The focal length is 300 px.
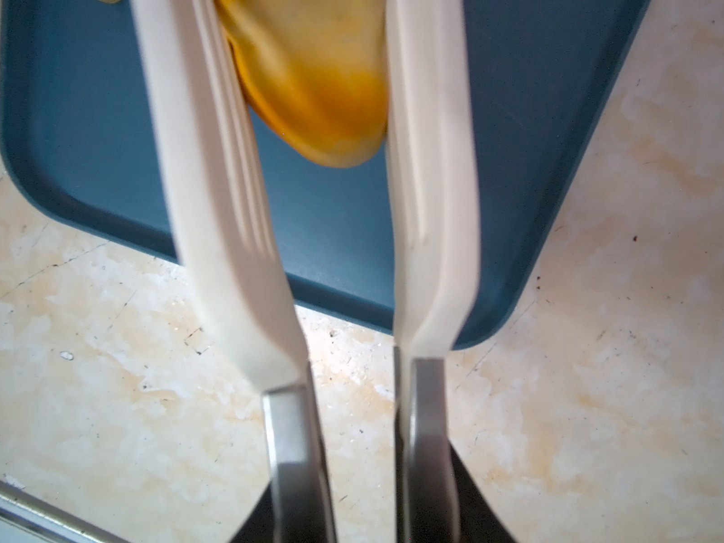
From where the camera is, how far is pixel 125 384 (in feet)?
0.631

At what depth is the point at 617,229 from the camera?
16.3 centimetres

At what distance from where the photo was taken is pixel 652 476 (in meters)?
0.198

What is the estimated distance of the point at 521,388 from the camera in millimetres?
185

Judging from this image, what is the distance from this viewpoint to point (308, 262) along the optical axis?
0.167 m

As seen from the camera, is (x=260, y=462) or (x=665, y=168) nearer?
(x=665, y=168)

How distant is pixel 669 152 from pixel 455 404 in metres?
0.172

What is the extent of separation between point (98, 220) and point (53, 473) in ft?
0.566

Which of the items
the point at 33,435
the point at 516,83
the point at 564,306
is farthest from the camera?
the point at 33,435

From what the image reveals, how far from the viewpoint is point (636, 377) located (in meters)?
0.182

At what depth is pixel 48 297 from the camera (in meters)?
0.181

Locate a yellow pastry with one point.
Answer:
(316, 83)

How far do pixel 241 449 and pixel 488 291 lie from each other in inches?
7.11

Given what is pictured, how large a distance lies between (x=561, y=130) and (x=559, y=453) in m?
0.183

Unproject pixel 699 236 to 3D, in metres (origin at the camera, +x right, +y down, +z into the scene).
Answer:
(0.184, -0.018, 0.163)

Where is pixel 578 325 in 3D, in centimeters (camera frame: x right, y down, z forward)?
(12.6, 2.9, 17.6)

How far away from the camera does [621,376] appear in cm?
18.2

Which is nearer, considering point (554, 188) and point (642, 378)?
point (554, 188)
